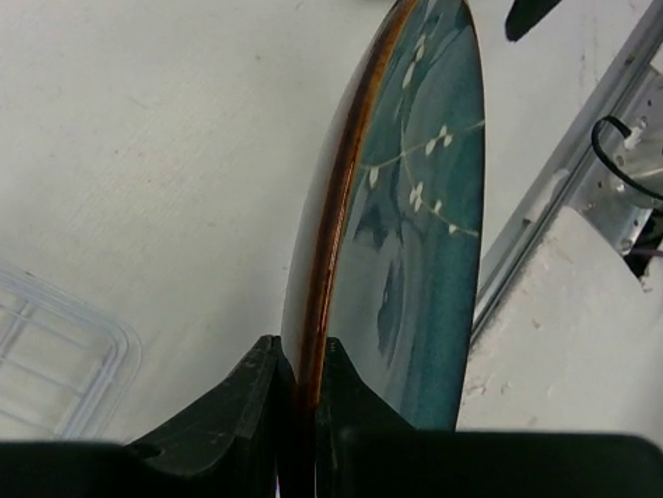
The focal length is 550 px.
[request] Of point 62,307 and point 362,213, which lies nearer to the camera?
[reply] Point 362,213
[request] Of point 91,339 and point 532,188, which lies nearer to the camera?
[reply] Point 91,339
[request] Of point 424,370 and point 402,220, which lies nearer to the camera?
[reply] Point 402,220
[request] Give the depth of point 383,368 relative to the camera. A rough figure will do.
[reply] 0.22 m
